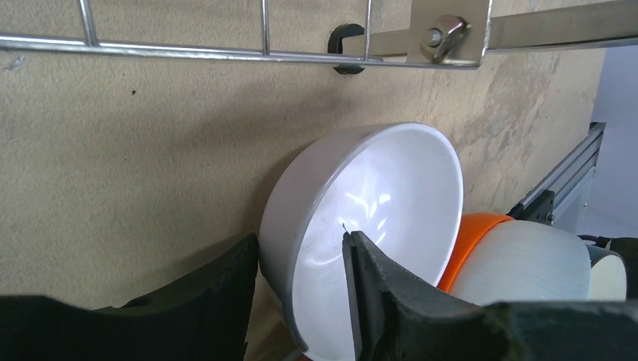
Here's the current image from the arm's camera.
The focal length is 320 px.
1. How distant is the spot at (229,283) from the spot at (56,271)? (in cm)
6.4
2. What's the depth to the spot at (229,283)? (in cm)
9.9
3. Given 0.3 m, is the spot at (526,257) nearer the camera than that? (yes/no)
Yes
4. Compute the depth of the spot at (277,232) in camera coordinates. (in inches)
4.7
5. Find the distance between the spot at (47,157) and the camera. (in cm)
10.1
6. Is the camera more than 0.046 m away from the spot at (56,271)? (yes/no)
Yes
